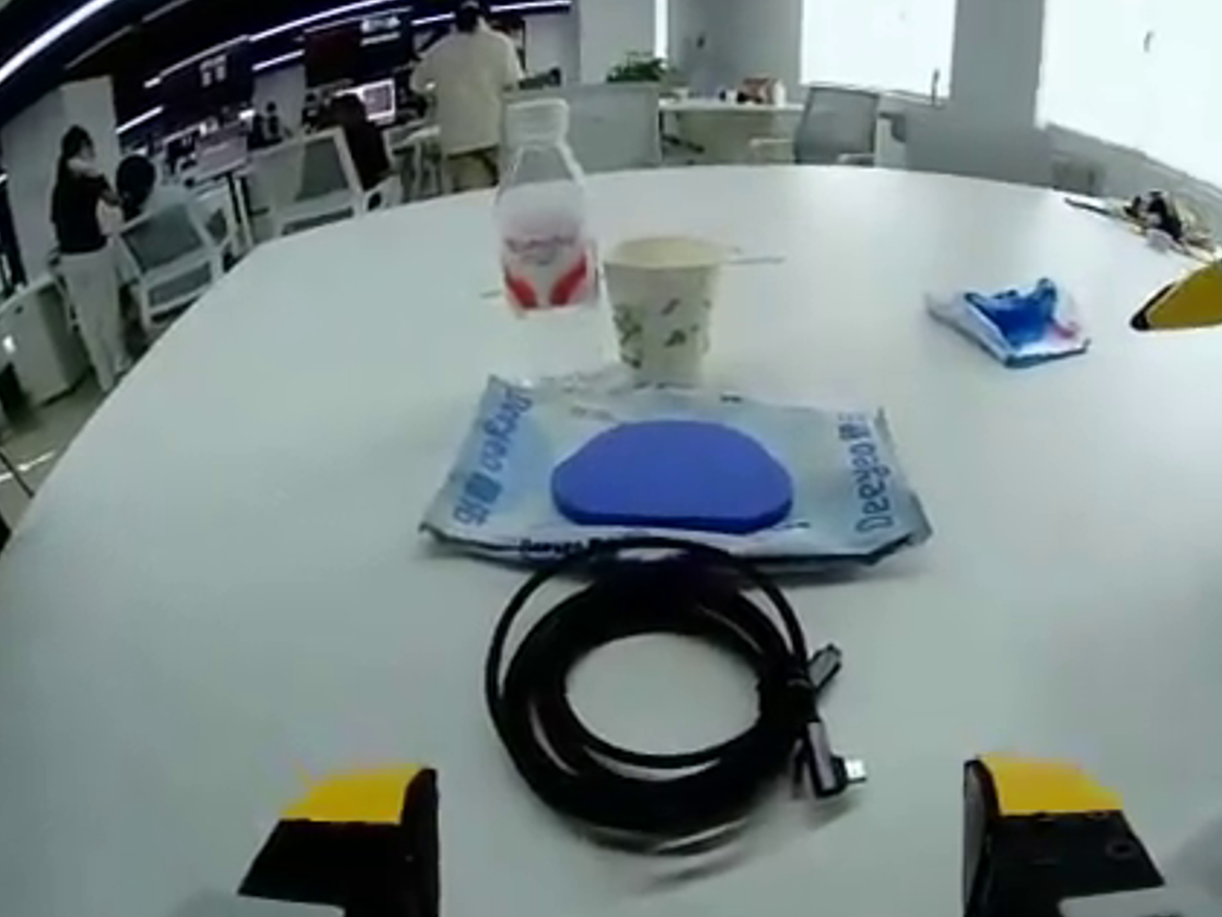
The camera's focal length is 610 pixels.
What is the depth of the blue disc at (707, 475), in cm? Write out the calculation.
True span ≈ 10.9 cm
Edges: (559, 467), (791, 481)
Span in pixels = √((791 - 559)² + (481 - 467)²) = 232 px
Distance from the camera = focal length × true span / span in pixels = 610 × 10.9 / 232 = 28.7 cm
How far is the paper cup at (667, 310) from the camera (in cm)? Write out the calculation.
True span ≈ 5.5 cm
Edges: (613, 310), (709, 310)
Span in pixels = 709 - 613 = 96 px
Distance from the camera = focal length × true span / span in pixels = 610 × 5.5 / 96 = 34.9 cm
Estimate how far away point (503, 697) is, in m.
0.195
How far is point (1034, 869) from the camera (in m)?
0.067
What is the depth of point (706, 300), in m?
0.339
